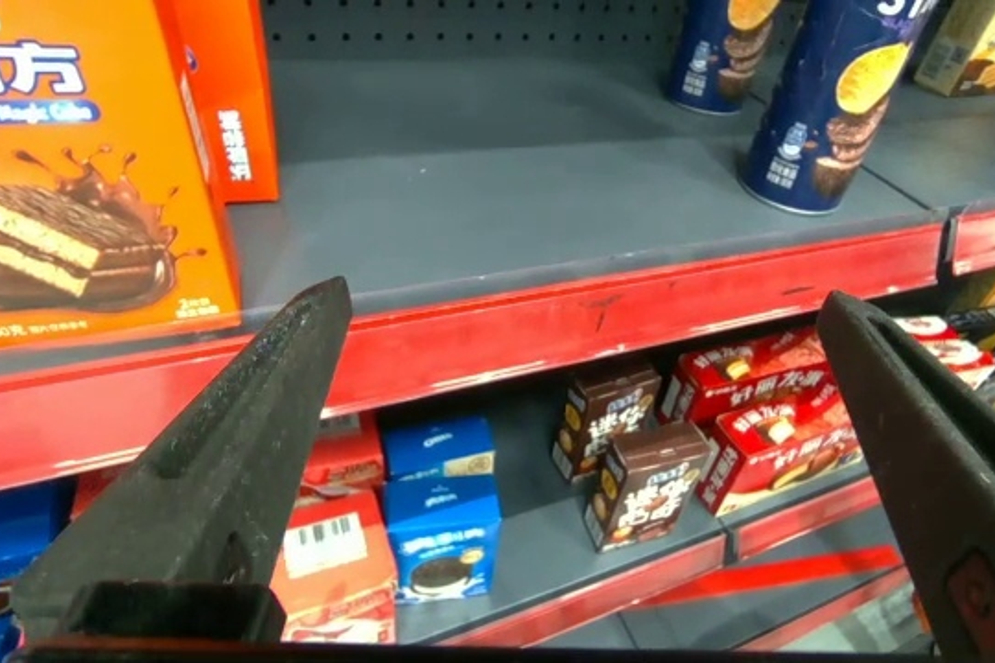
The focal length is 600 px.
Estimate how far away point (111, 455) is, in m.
0.23
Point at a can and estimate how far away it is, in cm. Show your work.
Location: (857, 34)
Endpoints: (783, 70), (882, 115)
Size in the image = √((882 - 783)² + (115 - 70)²) = 109 px
Physical size ≈ 6.2 cm
Distance = focal length × physical size / size in the image = 600 × 6.2 / 109 = 34.1 cm
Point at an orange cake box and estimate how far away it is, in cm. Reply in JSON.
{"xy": [87, 231], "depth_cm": 19.5}
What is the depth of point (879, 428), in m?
0.10
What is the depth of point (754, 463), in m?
0.65
